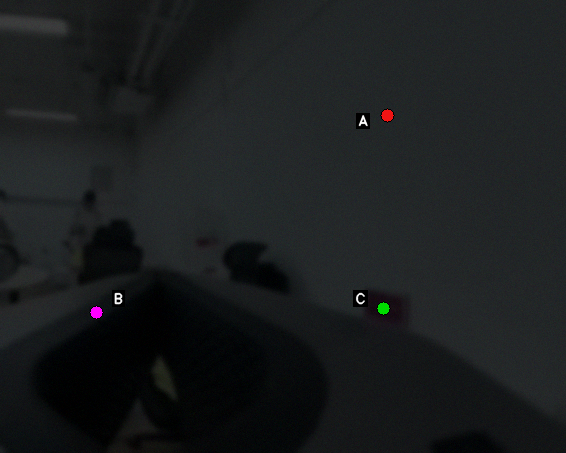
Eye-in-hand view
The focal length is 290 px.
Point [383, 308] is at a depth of 1.05 meters.
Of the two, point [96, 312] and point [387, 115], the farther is point [387, 115].
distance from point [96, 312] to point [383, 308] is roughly 1.07 meters
